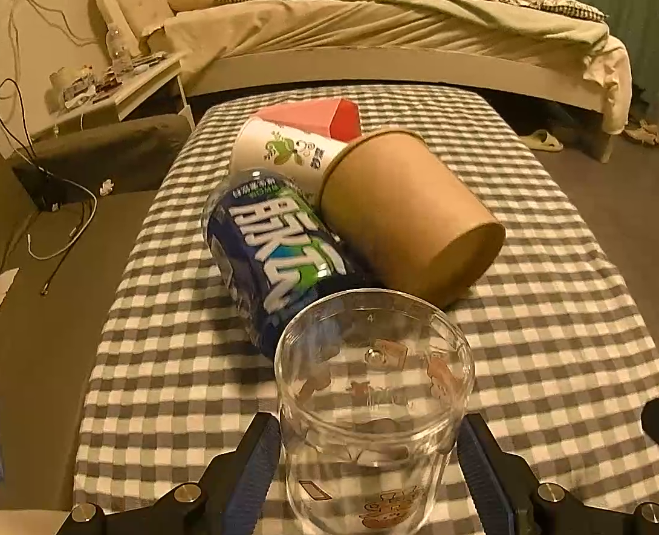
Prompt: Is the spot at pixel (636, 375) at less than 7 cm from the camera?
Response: no

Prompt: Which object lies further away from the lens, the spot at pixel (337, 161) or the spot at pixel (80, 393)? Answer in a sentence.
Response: The spot at pixel (80, 393), it's more distant.

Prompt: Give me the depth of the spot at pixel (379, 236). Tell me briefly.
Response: Estimated at 19.6 cm.

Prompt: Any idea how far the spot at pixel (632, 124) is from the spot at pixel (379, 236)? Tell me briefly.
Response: Around 251.2 cm.

